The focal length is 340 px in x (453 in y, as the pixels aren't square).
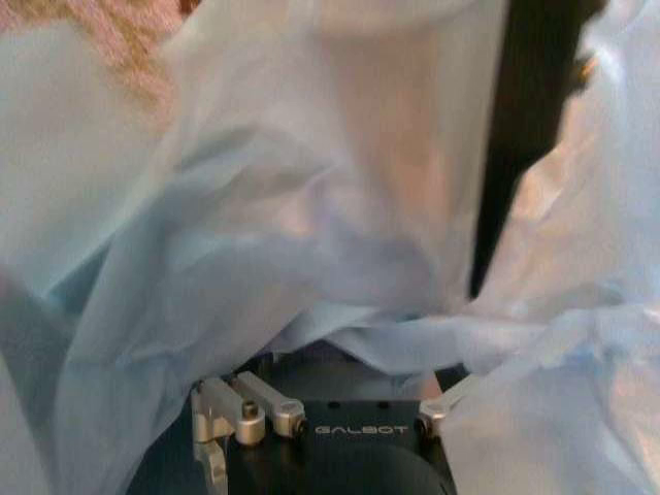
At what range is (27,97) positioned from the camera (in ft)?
0.93

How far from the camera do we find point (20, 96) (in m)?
0.28
